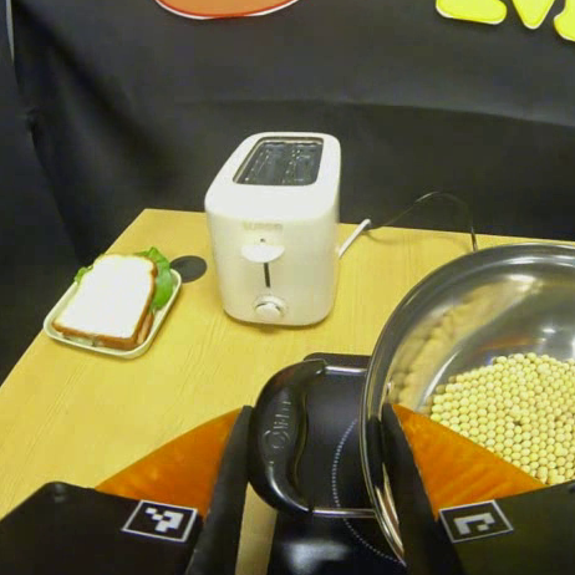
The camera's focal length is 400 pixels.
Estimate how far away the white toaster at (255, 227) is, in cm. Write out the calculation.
Physical span ≈ 10.9 cm
Opposite edges: (210, 226), (337, 230)
Apparent span = √((337 - 210)² + (230 - 226)²) = 127 px
Distance from the camera = focal length × physical span / apparent span = 400 × 10.9 / 127 = 34.3 cm
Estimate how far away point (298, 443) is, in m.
0.122
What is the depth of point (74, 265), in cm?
66.7
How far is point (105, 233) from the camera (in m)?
0.670
